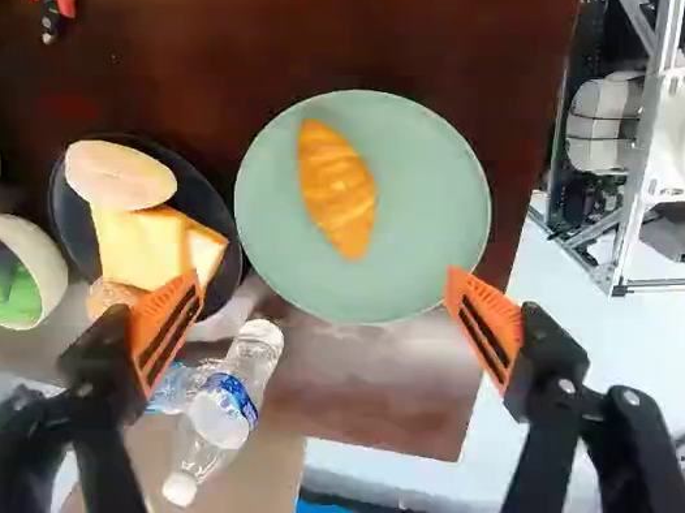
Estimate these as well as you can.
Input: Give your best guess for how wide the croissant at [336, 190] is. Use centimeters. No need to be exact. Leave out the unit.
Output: 7
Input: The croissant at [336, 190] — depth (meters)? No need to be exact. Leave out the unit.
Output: 0.27
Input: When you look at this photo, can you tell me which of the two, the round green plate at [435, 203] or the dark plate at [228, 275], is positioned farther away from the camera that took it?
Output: dark plate
